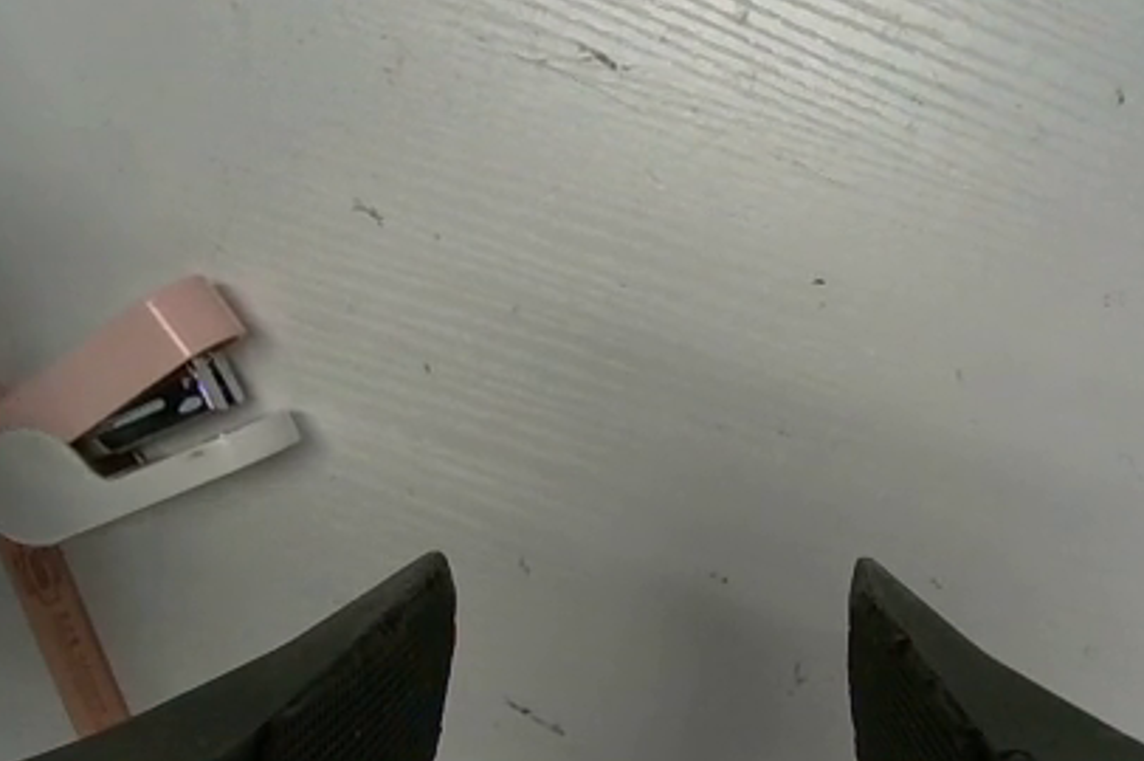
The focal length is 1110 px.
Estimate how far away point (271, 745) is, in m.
0.086
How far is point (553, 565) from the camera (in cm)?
26.2
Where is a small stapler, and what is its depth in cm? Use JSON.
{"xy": [139, 415], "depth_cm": 23.6}
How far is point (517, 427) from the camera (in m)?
0.254
